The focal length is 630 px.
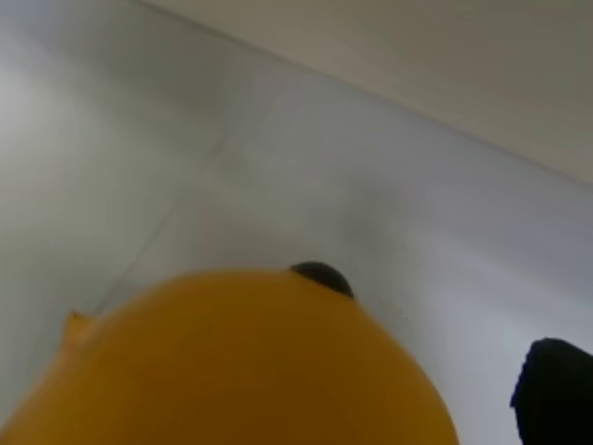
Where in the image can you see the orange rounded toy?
[228,428]

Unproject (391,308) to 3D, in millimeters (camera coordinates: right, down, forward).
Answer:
(30, 28, 217)

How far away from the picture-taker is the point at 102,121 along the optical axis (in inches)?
9.71

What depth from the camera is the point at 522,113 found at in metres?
0.236

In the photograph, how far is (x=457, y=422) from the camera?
20.0cm

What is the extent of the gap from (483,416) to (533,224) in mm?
73

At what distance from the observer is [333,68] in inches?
10.28

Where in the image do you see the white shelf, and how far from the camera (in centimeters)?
[160,156], 24.0 centimeters

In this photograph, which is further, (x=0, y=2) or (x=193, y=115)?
(x=0, y=2)

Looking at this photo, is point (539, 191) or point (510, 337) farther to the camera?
point (539, 191)

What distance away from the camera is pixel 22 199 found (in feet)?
0.739

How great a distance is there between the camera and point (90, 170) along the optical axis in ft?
0.769

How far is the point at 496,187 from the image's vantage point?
245 mm

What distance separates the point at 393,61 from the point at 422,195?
0.170 ft

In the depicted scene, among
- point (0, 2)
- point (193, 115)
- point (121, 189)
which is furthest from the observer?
point (0, 2)

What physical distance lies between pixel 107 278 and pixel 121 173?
44mm

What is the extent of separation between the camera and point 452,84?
240 millimetres

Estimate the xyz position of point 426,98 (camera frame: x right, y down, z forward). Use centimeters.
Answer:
(4.9, -4.8, 25.1)

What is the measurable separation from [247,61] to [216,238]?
3.45 inches
